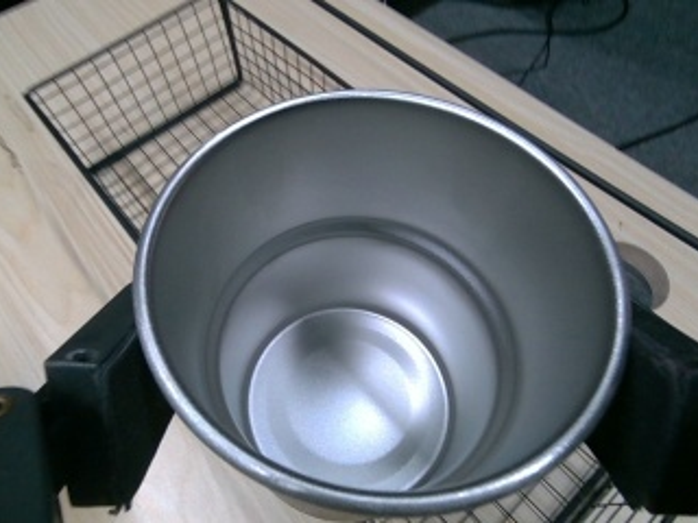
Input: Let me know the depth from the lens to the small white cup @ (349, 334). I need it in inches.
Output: Small white cup not visible.
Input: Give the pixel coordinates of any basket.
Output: (136, 99)
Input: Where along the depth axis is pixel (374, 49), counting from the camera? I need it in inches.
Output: 16.0
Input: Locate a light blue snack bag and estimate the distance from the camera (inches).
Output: No light blue snack bag in this image.
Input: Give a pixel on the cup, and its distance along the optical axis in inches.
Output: (378, 327), 5.0 inches
